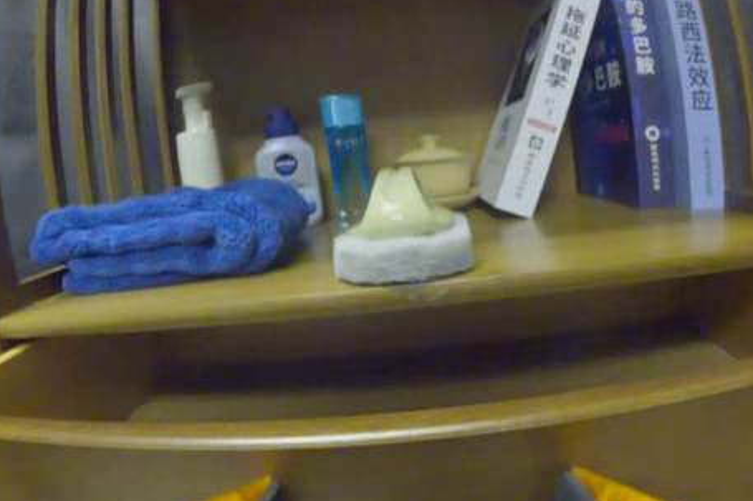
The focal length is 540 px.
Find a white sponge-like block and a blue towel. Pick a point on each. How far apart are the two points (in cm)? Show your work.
White sponge-like block: pixel (412, 257), depth ~ 26.3 cm
Blue towel: pixel (169, 237), depth ~ 30.1 cm
Offset across the image ~ 14.9 cm
Depth offset = 30.1 - 26.3 = 3.8 cm
Straight-line distance = sqrt(offset across the image**2 + depth offset**2) = sqrt(14.9**2 + 3.8**2) = 15.4 cm
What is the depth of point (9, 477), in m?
0.150
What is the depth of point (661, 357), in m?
0.391
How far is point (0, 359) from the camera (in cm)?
24.6
